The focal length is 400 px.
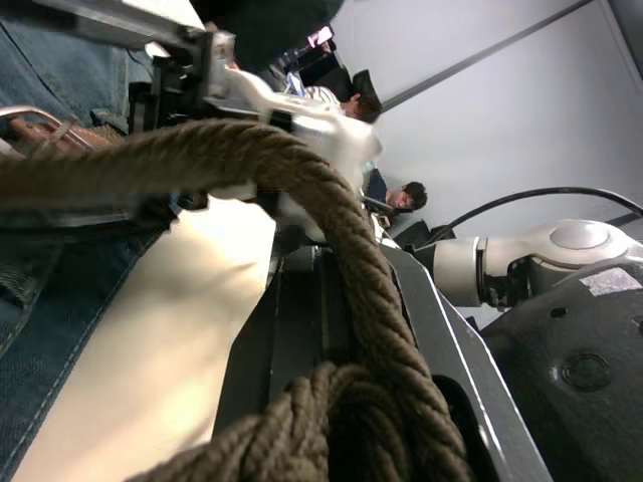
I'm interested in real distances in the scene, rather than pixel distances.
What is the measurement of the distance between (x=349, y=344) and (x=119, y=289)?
194mm

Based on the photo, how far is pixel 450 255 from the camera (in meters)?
0.340

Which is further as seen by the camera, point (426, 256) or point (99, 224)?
point (426, 256)

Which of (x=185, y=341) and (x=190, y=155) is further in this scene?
(x=185, y=341)

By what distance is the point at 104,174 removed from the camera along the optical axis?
8.5 centimetres

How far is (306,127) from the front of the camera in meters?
0.147

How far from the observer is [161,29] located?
6.07 inches

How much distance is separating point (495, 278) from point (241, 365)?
0.979ft

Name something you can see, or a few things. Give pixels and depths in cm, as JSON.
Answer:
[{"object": "braided strap", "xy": [332, 242], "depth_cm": 6.8}]

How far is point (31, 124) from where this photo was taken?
7.63 inches

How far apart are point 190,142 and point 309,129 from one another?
3.24 inches

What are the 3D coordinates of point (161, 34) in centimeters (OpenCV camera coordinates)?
(-6.2, -8.2, 15.5)

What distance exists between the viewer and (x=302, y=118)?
150 mm

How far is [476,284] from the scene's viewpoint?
32.4cm

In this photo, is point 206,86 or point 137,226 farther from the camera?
point 137,226

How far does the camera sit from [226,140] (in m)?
0.068

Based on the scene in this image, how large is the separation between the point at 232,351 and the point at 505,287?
298mm

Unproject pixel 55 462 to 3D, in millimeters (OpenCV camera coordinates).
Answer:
(-105, 89, 158)
